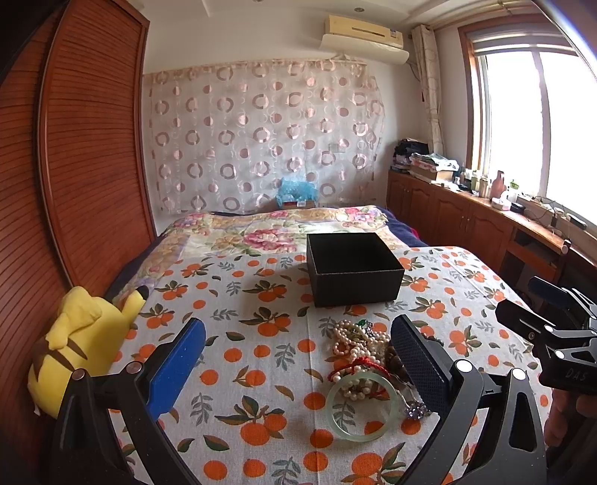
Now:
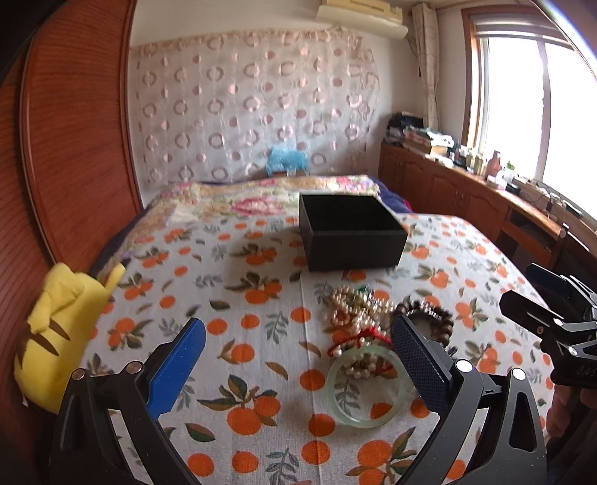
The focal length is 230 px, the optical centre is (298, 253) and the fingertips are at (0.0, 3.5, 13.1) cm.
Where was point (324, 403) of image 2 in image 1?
[324, 421]
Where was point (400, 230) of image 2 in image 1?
[398, 266]
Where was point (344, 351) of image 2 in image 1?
[342, 377]
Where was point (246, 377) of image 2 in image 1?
[257, 398]
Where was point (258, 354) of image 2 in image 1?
[268, 379]
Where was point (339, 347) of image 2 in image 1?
[338, 373]
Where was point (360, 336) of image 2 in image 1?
[358, 364]
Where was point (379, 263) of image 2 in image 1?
[378, 298]
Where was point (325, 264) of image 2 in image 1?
[330, 298]
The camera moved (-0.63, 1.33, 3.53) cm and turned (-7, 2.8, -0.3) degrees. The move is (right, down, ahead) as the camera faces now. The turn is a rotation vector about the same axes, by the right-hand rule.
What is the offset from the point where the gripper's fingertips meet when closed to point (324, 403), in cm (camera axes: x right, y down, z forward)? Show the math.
In image 1: (324, 421)
Lens distortion: too large to triangulate
Depth by eye ≈ 15.7 cm
Right of the camera ≈ 2.2 cm
Down from the camera ≈ 12.2 cm
From the fingertips = (right, down, depth) - fingertips = (2.2, 12.2, 15.7) - (0.0, 3.5, 13.1) = (2.2, 8.7, 2.6) cm
Between the fingers? no
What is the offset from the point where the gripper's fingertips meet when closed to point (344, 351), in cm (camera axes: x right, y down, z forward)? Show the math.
In image 1: (342, 377)
Lens distortion: too large to triangulate
Depth by eye ≈ 18.2 cm
Right of the camera ≈ 4.0 cm
Down from the camera ≈ 8.4 cm
From the fingertips = (right, down, depth) - fingertips = (4.0, 8.4, 18.2) - (0.0, 3.5, 13.1) = (4.0, 4.9, 5.1) cm
Between the fingers? no
